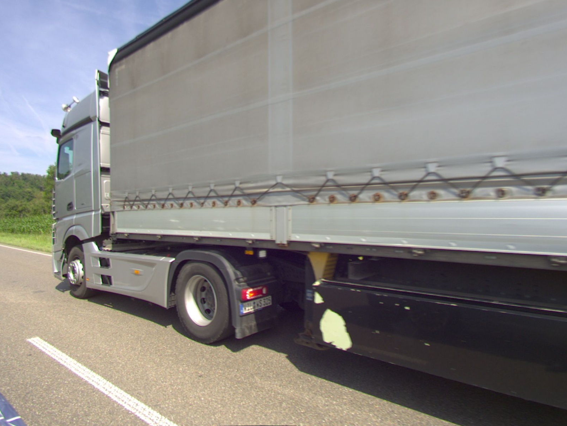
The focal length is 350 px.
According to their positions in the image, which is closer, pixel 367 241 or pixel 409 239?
pixel 409 239

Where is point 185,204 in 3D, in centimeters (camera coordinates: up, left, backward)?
(13, 158, -562)

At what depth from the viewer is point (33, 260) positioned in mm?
12592

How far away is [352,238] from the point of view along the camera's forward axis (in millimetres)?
2797

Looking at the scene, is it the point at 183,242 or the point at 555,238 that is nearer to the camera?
the point at 555,238

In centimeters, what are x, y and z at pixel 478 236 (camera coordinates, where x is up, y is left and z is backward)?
(-15, -124, -233)

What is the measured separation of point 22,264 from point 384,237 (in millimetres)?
13106

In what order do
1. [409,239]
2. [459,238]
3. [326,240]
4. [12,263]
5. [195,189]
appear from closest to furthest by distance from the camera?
[459,238], [409,239], [326,240], [195,189], [12,263]

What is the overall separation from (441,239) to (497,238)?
12.8 inches

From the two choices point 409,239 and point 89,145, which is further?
point 89,145

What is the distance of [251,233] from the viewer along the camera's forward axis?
11.3 feet

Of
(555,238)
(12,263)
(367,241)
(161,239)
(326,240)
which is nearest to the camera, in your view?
(555,238)

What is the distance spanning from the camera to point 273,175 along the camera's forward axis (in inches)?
132

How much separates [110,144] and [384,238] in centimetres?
464

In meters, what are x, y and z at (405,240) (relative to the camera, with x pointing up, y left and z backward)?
(-0.20, -0.89, -2.66)

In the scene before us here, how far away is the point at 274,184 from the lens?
11.0 feet

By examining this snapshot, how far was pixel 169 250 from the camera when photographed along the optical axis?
18.2ft

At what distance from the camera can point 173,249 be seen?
5.49m

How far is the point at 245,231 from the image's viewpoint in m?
3.48

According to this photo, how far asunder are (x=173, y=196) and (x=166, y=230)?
1.12m

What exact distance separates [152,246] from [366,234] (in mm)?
3564

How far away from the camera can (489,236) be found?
7.69 ft

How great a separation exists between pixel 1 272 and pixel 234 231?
9.96 meters
